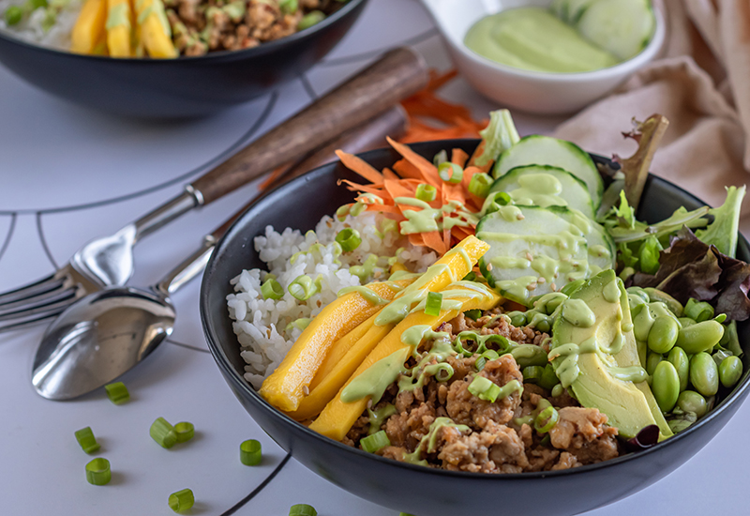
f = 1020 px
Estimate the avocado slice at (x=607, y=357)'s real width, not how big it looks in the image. 0.030 m.
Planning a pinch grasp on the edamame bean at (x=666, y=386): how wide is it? 0.010 m.
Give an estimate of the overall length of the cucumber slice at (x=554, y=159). 0.045 m.
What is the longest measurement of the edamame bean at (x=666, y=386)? 0.019 m.
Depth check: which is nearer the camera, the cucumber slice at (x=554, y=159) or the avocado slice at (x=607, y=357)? The avocado slice.
